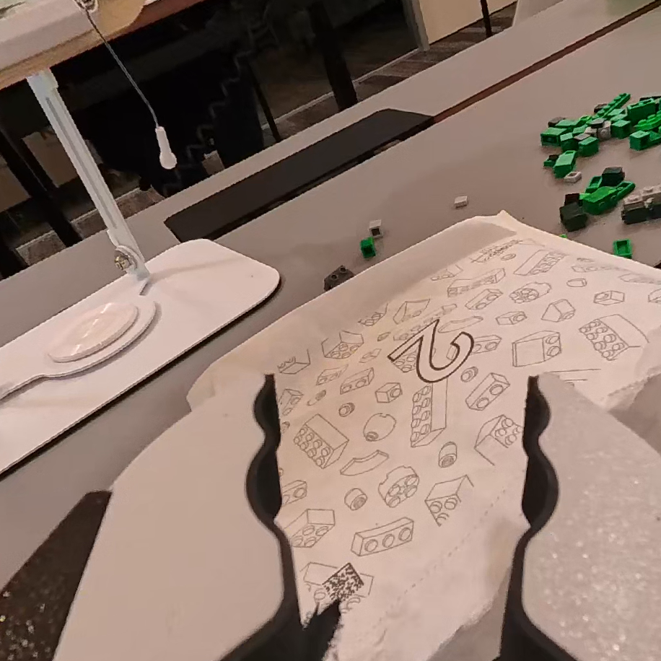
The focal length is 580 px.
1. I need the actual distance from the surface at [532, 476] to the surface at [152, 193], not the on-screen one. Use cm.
Looks like 358.6 cm.
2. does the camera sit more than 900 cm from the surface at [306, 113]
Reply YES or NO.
NO
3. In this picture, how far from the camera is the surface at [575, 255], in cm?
The depth is 25.9 cm.
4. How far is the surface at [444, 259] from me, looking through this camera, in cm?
The surface at [444, 259] sits about 29.9 cm away.
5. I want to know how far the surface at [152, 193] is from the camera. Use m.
3.473 m from the camera.
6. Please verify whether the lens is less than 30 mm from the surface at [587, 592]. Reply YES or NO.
NO
